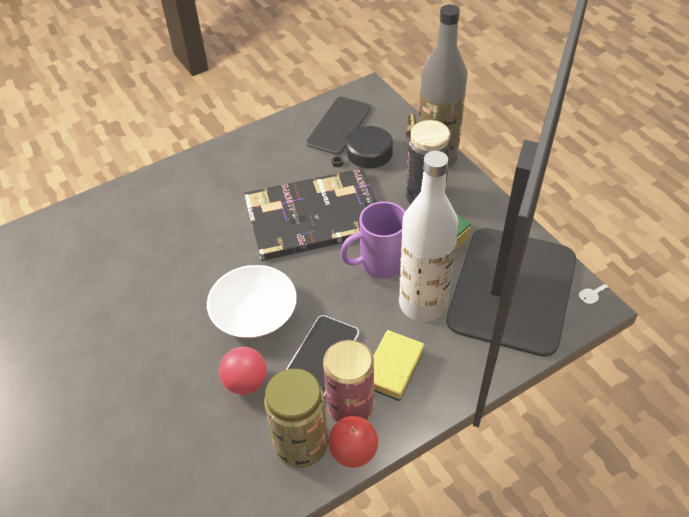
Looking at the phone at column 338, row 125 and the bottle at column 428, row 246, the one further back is the phone.
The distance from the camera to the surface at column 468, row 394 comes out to 107 centimetres.
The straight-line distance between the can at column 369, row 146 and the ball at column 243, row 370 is 51 centimetres.
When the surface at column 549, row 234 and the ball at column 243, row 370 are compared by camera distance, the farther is the surface at column 549, row 234.
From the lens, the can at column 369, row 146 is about 136 centimetres away.
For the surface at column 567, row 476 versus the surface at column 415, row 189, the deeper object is the surface at column 567, row 476.
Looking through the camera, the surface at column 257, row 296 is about 119 centimetres away.
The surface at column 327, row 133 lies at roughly 143 centimetres from the camera.
